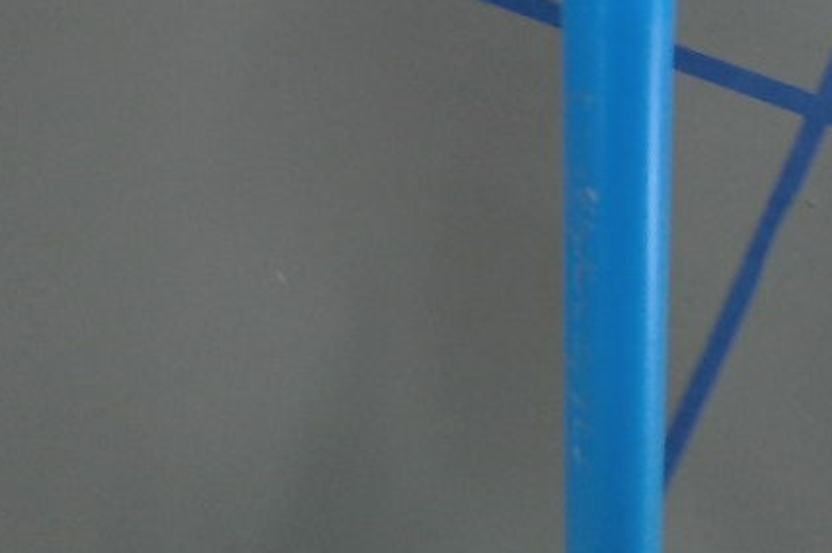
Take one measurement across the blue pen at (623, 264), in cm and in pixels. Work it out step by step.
Actual span ~ 1.4 cm
Opposite edges: (566, 264), (667, 264)
Span in the image = 667 - 566 = 101 px
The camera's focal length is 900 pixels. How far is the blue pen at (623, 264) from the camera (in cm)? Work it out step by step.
Distance from the camera = focal length * actual span / span in the image = 900 * 1.4 / 101 = 12.5 cm
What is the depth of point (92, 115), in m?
0.391
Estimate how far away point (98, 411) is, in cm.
39.9
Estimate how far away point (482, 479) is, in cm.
38.8
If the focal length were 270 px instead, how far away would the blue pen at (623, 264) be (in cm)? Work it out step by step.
Distance from the camera = focal length * actual span / span in the image = 270 * 1.4 / 101 = 3.7 cm
